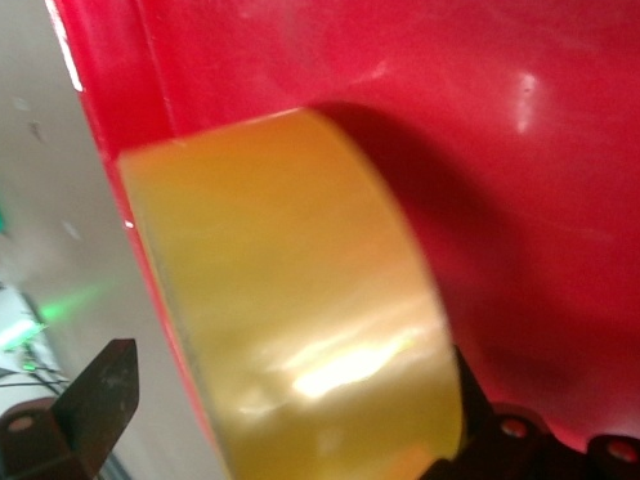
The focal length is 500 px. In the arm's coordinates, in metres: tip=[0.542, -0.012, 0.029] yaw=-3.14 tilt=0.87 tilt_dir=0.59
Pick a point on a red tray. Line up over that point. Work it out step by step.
Red tray: at (511, 28)
Going straight down, the gripper lands at: (353, 301)
Gap right in the image ≈ 0.039 m
Gap up in the image ≈ 0.108 m
Image right, in the arm's axes = (cos(yaw), sin(yaw)) = (cos(-3.14), sin(-3.14)) = (-1.000, -0.002)
Image up, in the arm's axes = (-sin(yaw), cos(yaw)) = (0.002, -1.000)
Move = gap right × image right + gap up × image up = 0.039 × (-1.000, -0.002) + 0.108 × (0.002, -1.000) = (-0.039, -0.108) m
Target = tip + move = (0.542, -0.012) + (-0.039, -0.108) = (0.503, -0.120) m
Distance to move = √((-0.039)² + (-0.108)²) = 0.115 m
Lined up already (within 0.02 m)? 0.115 ≥ 0.02, so no
